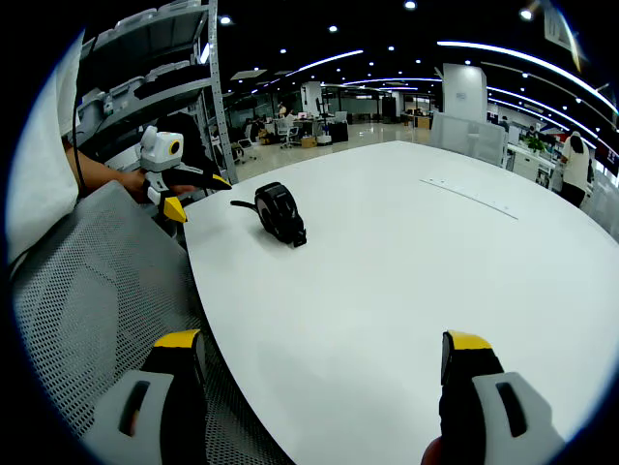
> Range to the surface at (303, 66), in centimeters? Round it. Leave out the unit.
443
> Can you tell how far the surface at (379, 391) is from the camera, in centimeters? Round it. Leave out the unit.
14
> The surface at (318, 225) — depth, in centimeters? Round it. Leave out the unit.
37
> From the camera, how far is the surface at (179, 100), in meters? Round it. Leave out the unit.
0.81
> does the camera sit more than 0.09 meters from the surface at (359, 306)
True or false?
True
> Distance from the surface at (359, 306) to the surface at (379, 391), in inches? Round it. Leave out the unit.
4
